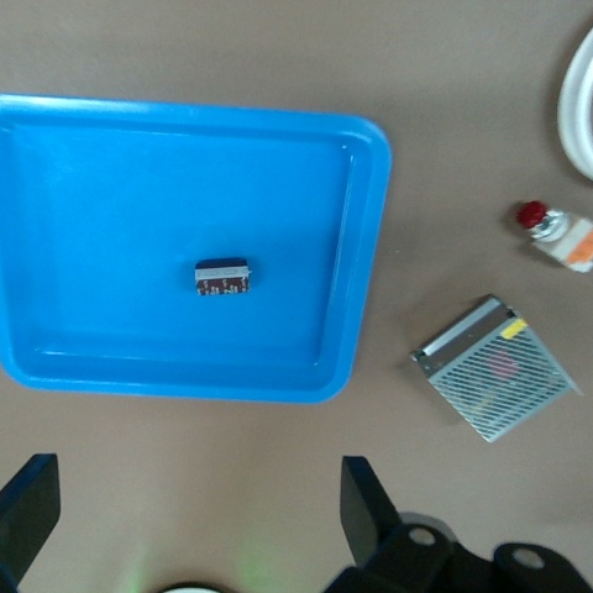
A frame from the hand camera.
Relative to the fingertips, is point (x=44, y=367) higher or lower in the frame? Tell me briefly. In the frame, point (x=44, y=367) appears higher than the fingertips.
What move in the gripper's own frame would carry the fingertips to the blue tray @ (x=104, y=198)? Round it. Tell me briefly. 10 cm to the left, 13 cm up and 26 cm forward, relative to the hand.
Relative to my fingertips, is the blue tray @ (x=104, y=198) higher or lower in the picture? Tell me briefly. The blue tray @ (x=104, y=198) is higher in the picture.
